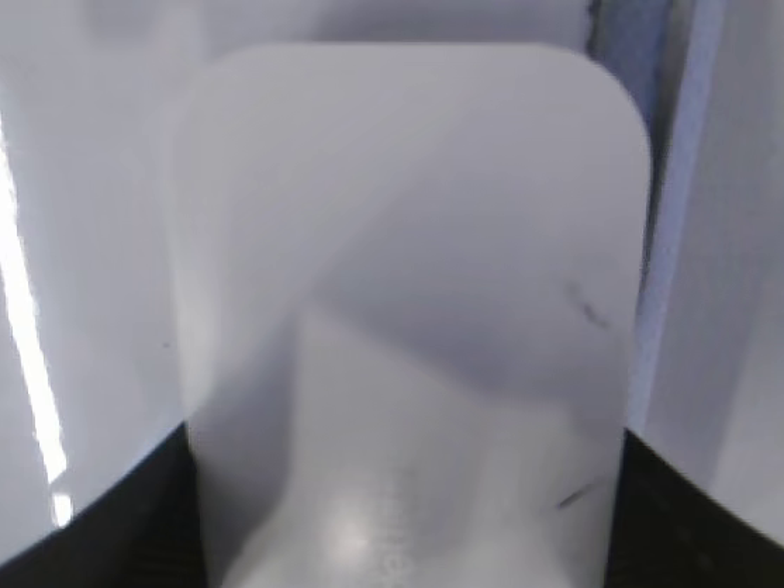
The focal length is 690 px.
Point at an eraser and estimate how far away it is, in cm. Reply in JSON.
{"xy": [417, 211], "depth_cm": 8.5}
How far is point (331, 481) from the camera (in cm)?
9.6
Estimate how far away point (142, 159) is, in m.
0.114
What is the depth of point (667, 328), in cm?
12.4
